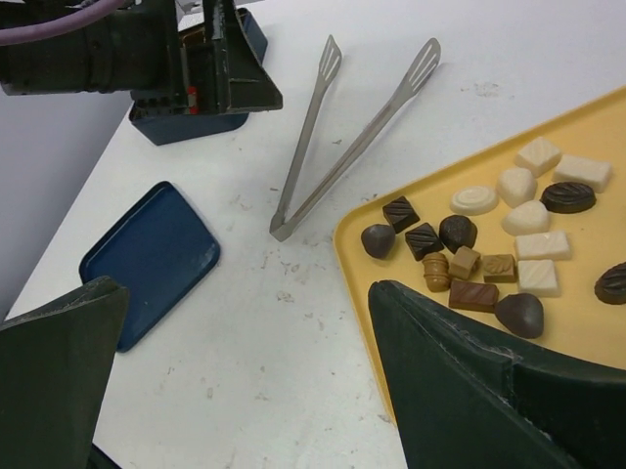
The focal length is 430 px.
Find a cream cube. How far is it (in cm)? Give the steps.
Location: (538, 156)
Endpoints: (530, 170), (549, 141)
Size in pixels = √((549 - 530)² + (170 - 141)²) = 35 px
Real size ≈ 2.8 cm
Distance from the camera = focal length · real size / size in pixels = 430 · 2.8 / 35 = 34.4 cm
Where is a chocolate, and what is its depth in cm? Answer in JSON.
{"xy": [624, 282], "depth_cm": 28.7}
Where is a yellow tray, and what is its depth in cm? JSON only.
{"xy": [615, 131], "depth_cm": 34.6}
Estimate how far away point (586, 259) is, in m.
0.316
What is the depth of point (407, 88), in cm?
47.0
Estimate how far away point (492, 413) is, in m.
0.075
